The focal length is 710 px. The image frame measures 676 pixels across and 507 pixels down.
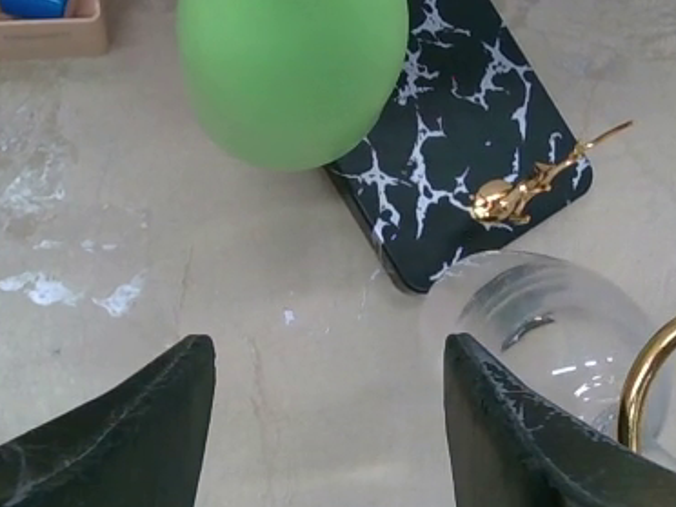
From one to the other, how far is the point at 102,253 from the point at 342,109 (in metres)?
0.197

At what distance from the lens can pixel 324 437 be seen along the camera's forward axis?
0.382 m

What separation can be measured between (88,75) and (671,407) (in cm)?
39.2

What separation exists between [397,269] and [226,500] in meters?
0.149

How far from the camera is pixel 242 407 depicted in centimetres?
37.6

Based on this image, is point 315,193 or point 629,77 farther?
point 629,77

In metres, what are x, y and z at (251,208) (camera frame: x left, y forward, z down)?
(0.047, 0.390, -0.025)

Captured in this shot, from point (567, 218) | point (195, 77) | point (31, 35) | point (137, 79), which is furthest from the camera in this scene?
point (567, 218)

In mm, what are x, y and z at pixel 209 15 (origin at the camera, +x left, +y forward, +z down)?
(37, 201, -68)

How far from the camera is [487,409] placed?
10.2 cm

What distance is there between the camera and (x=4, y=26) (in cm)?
33.7

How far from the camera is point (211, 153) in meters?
0.390

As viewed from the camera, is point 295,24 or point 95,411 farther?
point 295,24

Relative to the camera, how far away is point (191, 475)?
0.430 ft

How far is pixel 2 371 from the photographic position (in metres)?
0.355

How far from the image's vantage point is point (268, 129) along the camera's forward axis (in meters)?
0.229

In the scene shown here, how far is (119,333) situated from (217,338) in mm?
50

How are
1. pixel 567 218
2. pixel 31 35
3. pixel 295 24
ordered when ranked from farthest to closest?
1. pixel 567 218
2. pixel 31 35
3. pixel 295 24

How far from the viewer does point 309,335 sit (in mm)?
388

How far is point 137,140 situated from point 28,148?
0.055 meters

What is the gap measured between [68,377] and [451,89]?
258 mm

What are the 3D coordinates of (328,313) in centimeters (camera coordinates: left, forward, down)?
(0.5, 39.2, 3.3)
